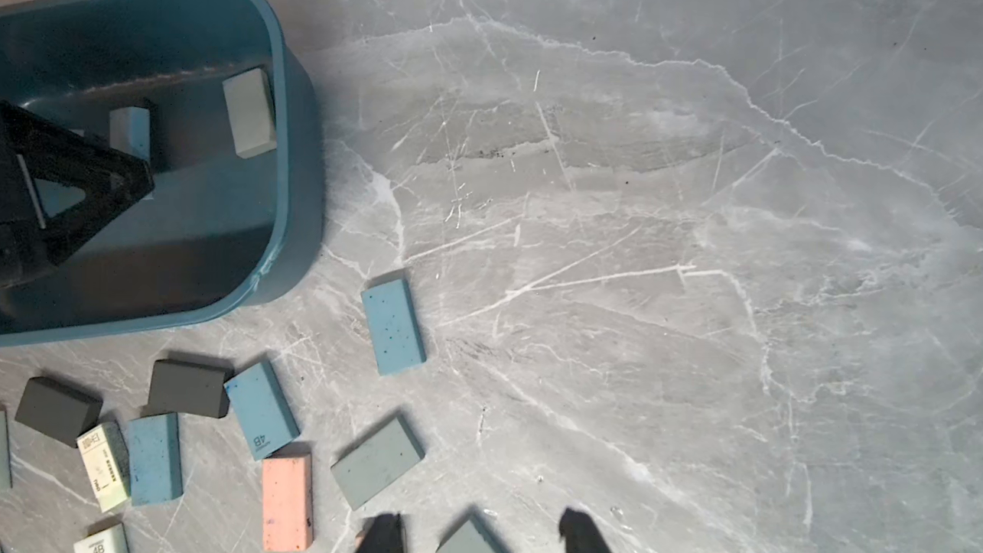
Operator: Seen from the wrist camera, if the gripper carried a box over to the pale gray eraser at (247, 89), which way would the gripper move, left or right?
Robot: left
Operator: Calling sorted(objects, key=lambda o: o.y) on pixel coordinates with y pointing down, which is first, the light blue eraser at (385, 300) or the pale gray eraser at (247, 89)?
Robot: the pale gray eraser
